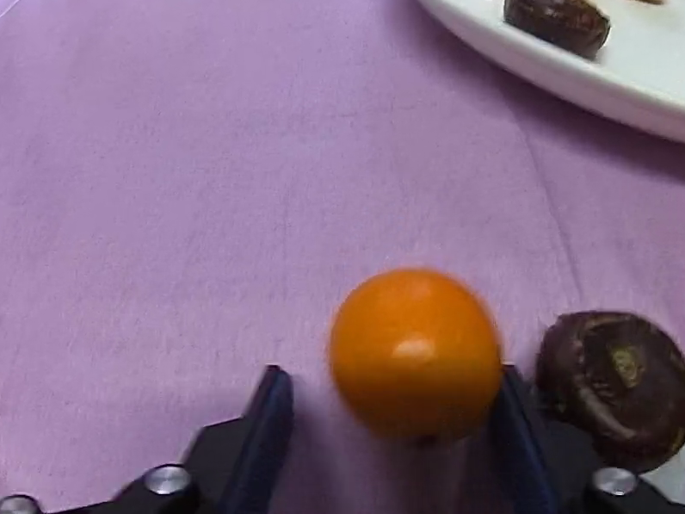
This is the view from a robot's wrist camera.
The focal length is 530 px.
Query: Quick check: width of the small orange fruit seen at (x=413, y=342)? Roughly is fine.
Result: 3 centimetres.
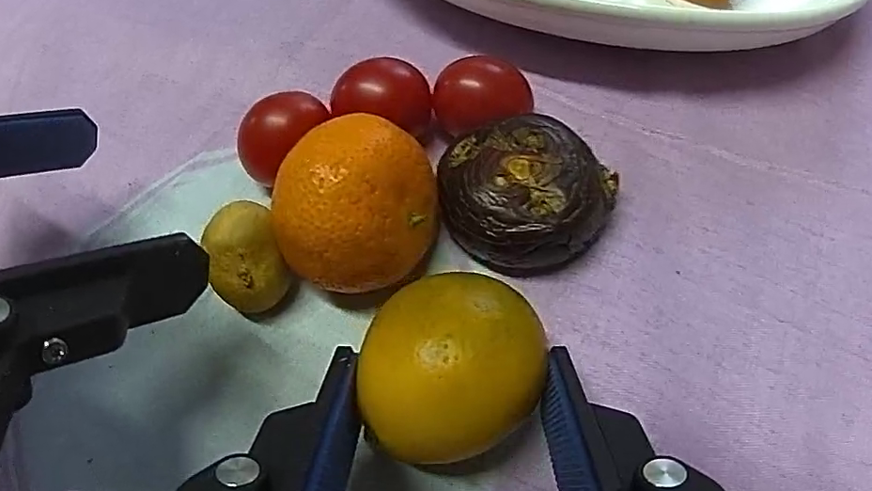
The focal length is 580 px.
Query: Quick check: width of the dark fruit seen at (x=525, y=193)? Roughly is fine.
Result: 4 centimetres.
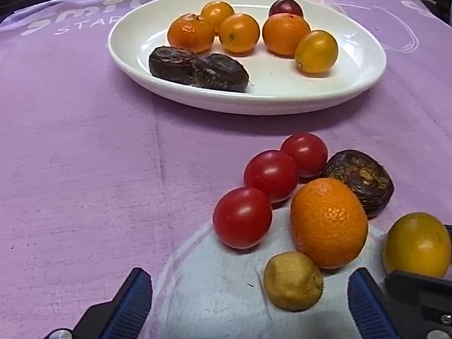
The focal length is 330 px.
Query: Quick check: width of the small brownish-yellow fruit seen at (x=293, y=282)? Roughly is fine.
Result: 3 centimetres.
